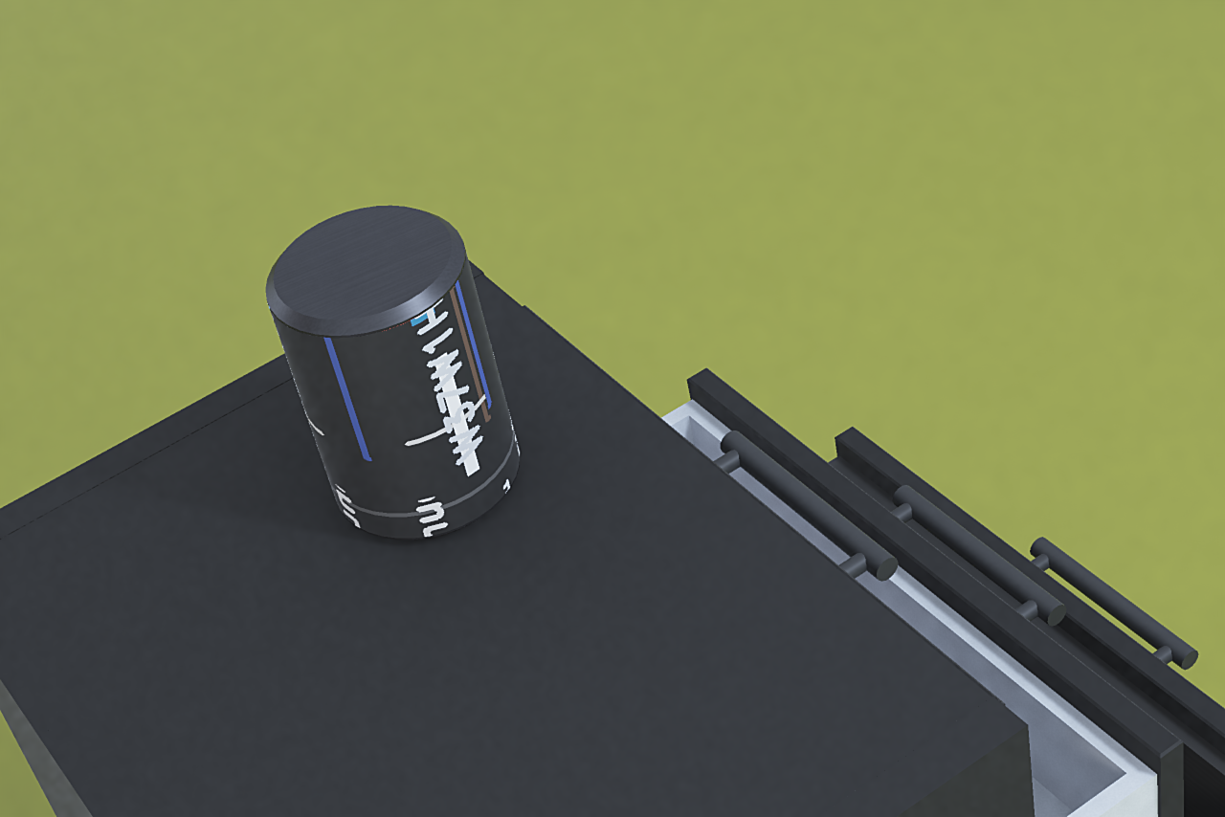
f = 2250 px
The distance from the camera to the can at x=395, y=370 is 80.1cm.
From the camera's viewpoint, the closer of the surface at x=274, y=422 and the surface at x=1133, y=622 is the surface at x=274, y=422.
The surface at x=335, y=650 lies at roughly 82.5cm from the camera.
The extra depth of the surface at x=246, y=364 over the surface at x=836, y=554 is 71.7cm.
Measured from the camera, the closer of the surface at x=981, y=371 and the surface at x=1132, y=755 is the surface at x=1132, y=755.
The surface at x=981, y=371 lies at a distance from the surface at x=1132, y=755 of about 71.6cm.
